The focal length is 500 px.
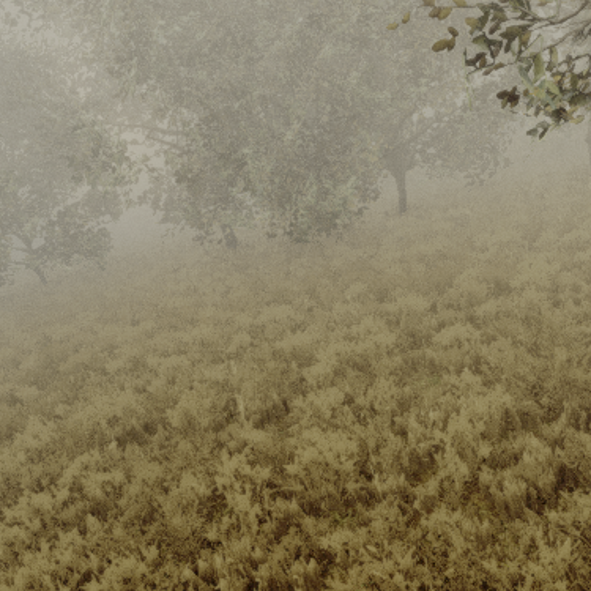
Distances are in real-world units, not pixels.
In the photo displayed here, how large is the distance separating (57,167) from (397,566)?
73.7 ft

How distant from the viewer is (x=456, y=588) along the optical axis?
3.70 m

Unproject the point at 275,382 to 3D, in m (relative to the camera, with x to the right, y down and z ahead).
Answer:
(-0.32, 1.28, 7.56)

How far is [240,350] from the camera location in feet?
30.4

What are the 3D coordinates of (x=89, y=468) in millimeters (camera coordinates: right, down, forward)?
(-2493, 2075, 6059)

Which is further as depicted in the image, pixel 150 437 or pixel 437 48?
pixel 150 437

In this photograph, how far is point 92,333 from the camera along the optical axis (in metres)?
13.3

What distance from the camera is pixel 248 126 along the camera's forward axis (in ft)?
50.3

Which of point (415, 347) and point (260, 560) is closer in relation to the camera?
point (260, 560)

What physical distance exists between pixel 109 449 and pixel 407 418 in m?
3.95

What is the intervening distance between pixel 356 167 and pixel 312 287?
647cm

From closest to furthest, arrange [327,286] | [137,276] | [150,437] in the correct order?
[150,437]
[327,286]
[137,276]

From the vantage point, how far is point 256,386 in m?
7.14

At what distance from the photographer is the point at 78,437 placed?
6886 mm

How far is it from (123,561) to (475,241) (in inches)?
457

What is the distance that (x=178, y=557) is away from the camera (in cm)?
465

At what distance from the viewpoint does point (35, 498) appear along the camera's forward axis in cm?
526

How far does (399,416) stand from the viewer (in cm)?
628

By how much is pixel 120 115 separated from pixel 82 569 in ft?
59.8

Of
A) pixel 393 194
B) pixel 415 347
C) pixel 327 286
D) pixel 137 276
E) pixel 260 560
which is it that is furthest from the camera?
pixel 393 194

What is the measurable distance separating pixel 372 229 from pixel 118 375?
10996 millimetres

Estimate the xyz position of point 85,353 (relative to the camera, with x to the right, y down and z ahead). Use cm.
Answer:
(-430, 118, 1022)

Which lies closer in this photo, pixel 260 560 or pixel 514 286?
pixel 260 560
